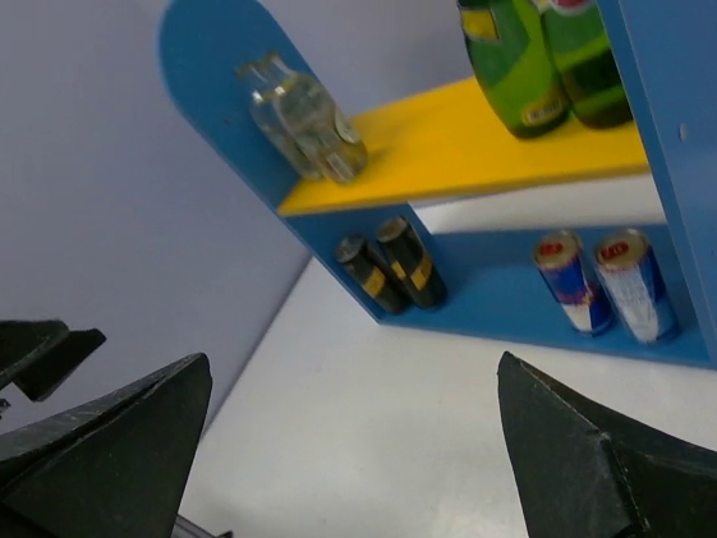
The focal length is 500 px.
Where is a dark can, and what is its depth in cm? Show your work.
Position in the image: (412, 262)
Endpoints: (387, 221), (435, 306)
Size in the image = √((435 − 387)² + (306 − 221)²) = 98 px
Actual size ≈ 15.0 cm
Distance from the camera = focal length × actual size / size in the image = 500 × 15.0 / 98 = 76.5 cm
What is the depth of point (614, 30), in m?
0.29
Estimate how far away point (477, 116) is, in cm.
53.1
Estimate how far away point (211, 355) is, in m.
0.99
